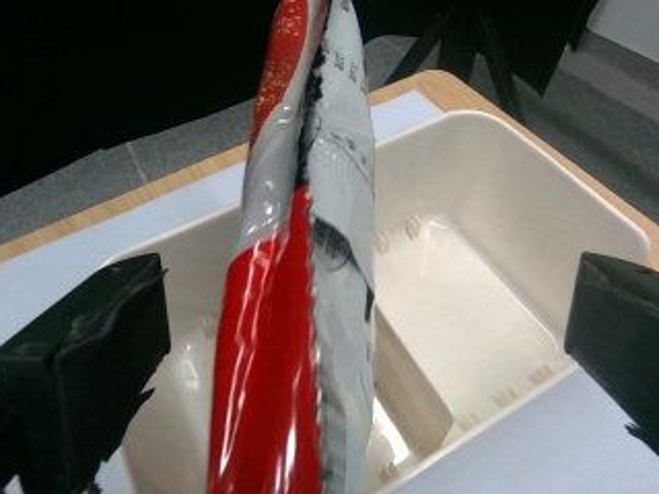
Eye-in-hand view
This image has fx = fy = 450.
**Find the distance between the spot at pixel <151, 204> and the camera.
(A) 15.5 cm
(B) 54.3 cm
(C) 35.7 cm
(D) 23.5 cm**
(C)

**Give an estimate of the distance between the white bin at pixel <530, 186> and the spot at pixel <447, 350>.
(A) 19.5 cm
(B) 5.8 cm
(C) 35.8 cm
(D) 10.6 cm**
(D)

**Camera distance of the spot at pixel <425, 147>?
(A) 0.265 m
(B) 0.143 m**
(A)

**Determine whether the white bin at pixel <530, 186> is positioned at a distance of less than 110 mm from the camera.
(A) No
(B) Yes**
(A)

